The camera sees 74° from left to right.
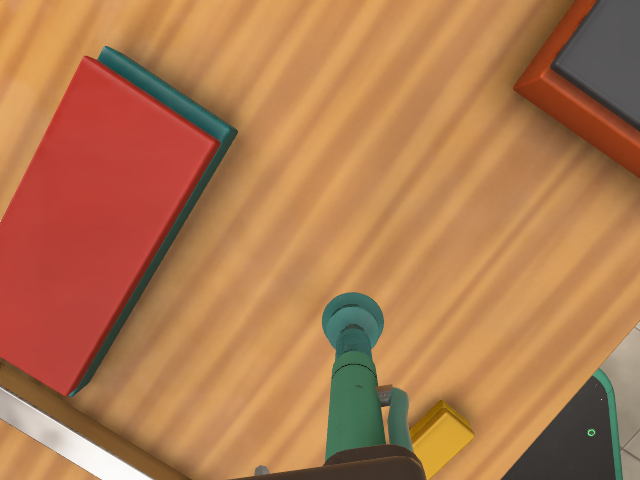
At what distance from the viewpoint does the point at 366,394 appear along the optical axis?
141mm

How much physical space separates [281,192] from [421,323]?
0.133 meters

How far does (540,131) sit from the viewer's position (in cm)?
27.0

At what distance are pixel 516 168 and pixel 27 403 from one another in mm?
376

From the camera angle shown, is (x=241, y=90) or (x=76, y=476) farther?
(x=76, y=476)

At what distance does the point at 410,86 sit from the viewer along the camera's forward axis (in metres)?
0.269

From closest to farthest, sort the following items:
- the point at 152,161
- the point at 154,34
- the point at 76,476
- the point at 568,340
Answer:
the point at 152,161 → the point at 154,34 → the point at 568,340 → the point at 76,476

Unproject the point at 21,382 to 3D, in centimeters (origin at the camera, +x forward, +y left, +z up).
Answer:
(31.8, 22.2, -10.6)

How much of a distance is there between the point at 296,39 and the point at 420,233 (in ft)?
0.485

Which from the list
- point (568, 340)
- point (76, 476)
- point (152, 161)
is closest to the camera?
point (152, 161)

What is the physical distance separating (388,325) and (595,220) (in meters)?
0.152

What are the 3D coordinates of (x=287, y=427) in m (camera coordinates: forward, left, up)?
(0.318, 0.024, -0.140)

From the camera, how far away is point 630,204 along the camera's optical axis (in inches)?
10.81

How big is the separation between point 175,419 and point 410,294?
200 millimetres

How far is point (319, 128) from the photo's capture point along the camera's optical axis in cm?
27.7

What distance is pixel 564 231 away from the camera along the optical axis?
28.0cm

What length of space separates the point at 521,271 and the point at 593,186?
0.070 m

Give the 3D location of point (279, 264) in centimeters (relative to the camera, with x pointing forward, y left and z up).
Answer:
(29.6, 2.8, -1.7)

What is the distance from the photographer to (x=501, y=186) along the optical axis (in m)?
0.277

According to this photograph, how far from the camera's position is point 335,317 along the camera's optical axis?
212mm

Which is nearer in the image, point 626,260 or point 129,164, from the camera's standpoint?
point 129,164

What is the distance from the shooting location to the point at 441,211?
0.927 feet

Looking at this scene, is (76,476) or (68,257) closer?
(68,257)
